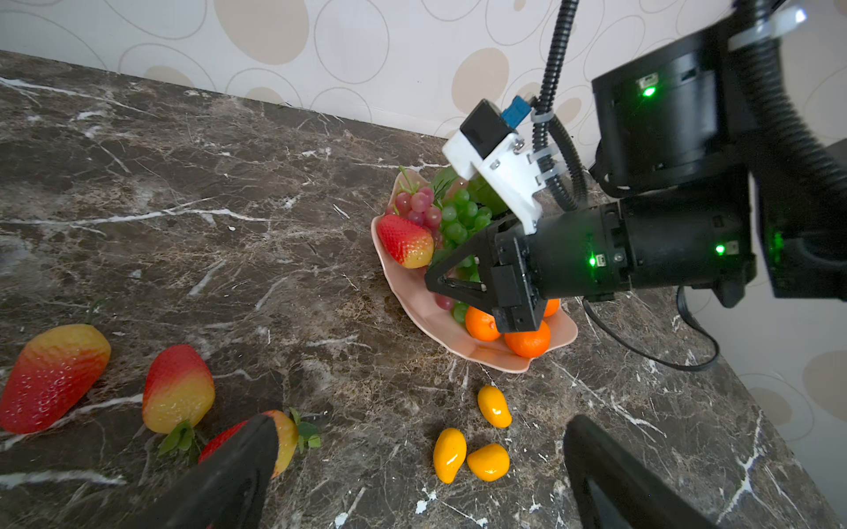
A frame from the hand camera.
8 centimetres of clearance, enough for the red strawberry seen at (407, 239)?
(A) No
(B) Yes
(B)
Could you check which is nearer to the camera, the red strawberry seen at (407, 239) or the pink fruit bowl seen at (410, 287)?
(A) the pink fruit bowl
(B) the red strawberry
(B)
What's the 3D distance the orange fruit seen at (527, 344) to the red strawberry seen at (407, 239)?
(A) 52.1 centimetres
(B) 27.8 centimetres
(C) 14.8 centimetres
(C)
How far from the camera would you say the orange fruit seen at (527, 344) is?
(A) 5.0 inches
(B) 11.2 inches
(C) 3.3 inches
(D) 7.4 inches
(B)
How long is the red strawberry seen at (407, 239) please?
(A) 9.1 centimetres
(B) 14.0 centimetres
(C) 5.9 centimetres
(C)
